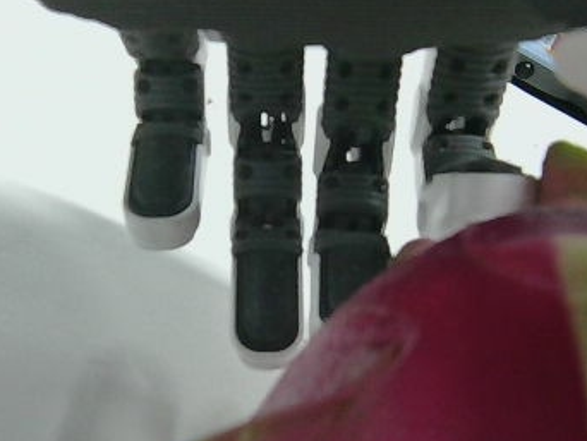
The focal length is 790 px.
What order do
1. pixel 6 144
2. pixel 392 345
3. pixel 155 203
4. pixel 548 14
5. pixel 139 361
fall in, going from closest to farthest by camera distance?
pixel 548 14, pixel 392 345, pixel 155 203, pixel 139 361, pixel 6 144

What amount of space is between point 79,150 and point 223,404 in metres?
0.111

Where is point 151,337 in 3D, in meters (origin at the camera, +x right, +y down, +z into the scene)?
(-0.039, 0.032, 0.216)

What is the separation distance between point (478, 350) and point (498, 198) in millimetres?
52

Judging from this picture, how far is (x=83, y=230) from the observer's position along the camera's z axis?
0.781ft

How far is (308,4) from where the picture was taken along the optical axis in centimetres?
9.6

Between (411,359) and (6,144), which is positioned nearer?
(411,359)

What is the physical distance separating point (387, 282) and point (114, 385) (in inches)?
4.05

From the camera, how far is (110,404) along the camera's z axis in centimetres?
19.0

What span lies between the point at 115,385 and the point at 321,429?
0.326 ft

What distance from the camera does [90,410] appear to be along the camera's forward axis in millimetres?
185

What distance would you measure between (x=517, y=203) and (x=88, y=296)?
125 millimetres

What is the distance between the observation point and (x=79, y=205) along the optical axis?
0.247 metres

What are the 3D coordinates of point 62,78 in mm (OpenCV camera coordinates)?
(-90, -55, 306)

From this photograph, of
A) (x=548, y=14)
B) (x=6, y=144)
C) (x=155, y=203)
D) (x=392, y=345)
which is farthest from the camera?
(x=6, y=144)

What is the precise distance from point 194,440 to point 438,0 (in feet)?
0.445

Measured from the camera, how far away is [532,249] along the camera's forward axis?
106mm

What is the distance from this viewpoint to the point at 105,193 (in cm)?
25.9

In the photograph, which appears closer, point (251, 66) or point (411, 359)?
point (411, 359)

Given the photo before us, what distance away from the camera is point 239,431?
4.82 inches

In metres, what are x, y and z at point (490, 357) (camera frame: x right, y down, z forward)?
(0.024, 0.017, 0.099)

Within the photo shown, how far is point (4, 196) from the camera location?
0.232m
